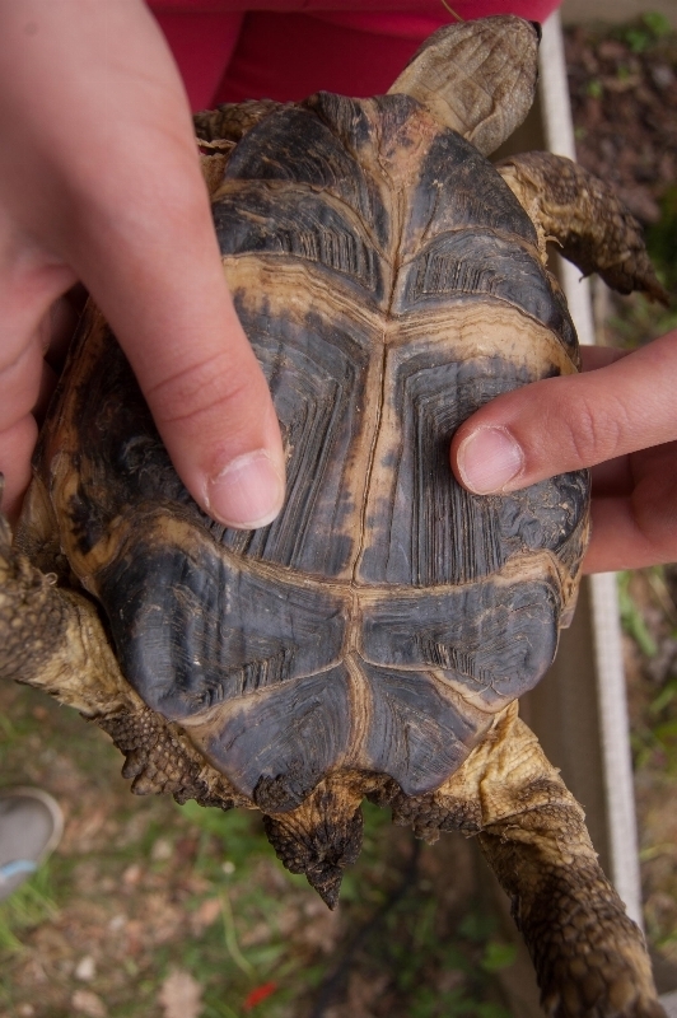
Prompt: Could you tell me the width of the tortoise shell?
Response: 114 millimeters

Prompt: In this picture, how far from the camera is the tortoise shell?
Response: 247 millimeters

